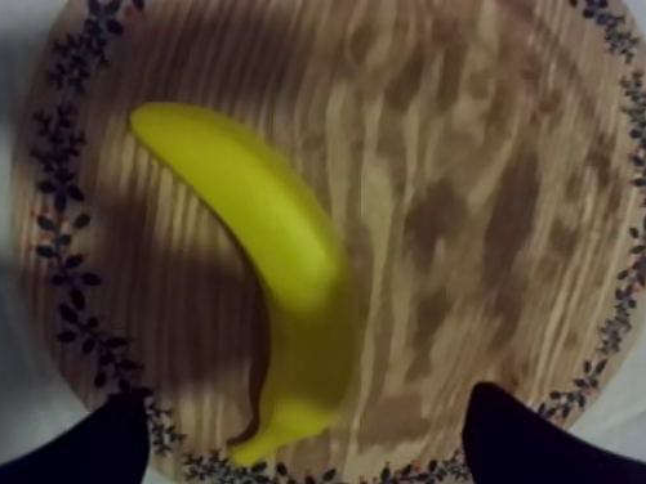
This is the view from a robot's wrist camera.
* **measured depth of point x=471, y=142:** 9.1 inches
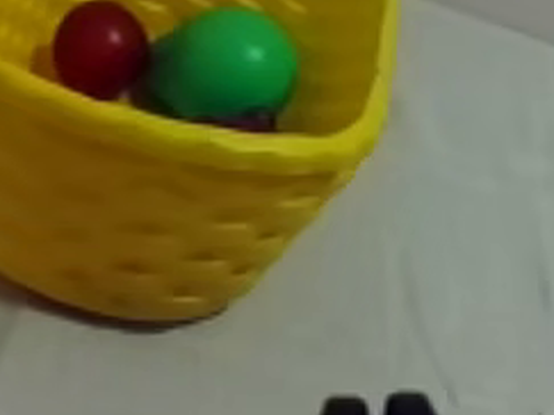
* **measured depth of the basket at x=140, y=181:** 11.2 inches
